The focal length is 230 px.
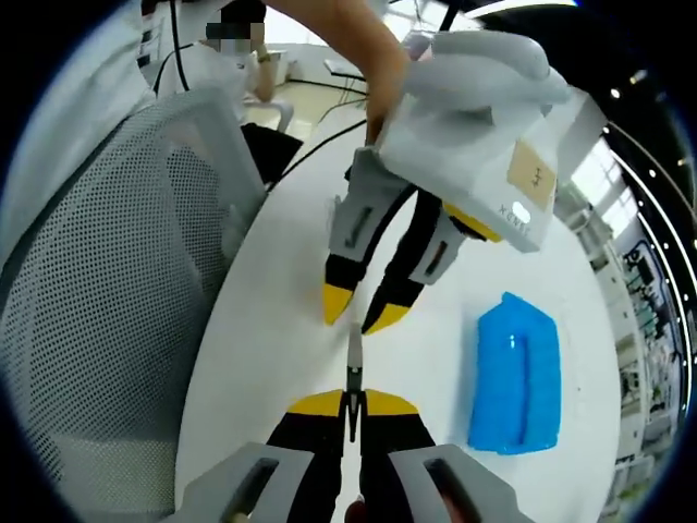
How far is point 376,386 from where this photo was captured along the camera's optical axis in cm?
18.1

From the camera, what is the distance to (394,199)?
12.0 centimetres

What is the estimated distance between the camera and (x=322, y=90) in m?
2.721

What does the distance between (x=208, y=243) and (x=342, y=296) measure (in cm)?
15.2

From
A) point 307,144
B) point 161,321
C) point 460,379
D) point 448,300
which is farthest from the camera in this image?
point 307,144

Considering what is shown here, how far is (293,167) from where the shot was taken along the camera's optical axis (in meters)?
0.296

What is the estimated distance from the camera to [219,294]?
183mm

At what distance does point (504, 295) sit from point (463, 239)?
12.5 cm

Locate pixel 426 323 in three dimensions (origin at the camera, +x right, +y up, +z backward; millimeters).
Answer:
(77, -44, -225)

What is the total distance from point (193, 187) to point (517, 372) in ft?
1.378

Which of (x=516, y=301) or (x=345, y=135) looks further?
(x=345, y=135)

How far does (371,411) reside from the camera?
82 mm

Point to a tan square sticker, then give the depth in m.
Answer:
(532, 168), 0.052 m

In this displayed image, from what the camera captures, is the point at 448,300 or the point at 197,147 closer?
the point at 197,147

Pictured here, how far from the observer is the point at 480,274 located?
0.289 m

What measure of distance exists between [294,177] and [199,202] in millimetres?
144

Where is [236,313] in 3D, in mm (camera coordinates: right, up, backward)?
(-98, -28, -180)

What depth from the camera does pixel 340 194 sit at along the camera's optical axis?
0.290 meters
